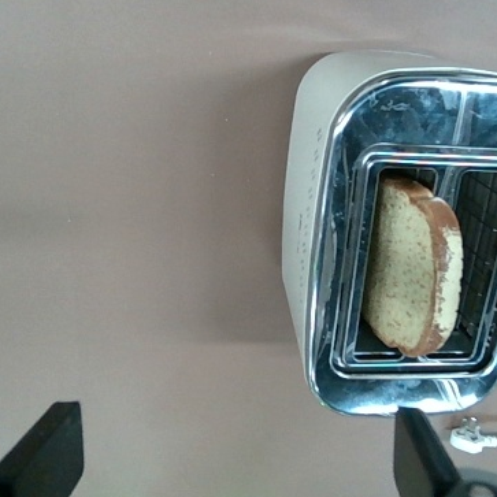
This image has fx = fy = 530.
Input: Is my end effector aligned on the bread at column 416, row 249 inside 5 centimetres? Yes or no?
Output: no
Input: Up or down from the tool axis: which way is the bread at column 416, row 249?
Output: For pointing at the bread at column 416, row 249, the required vertical shift in the gripper's frame is up.
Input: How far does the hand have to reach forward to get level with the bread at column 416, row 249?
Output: Something like 15.3 centimetres.
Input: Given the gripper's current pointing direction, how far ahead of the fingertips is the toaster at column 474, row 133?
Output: 15.9 centimetres ahead.
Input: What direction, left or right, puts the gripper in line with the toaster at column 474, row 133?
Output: Right, judging by the image.
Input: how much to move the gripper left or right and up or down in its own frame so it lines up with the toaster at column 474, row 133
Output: Go 12.8 centimetres to the right and 9.5 centimetres up.
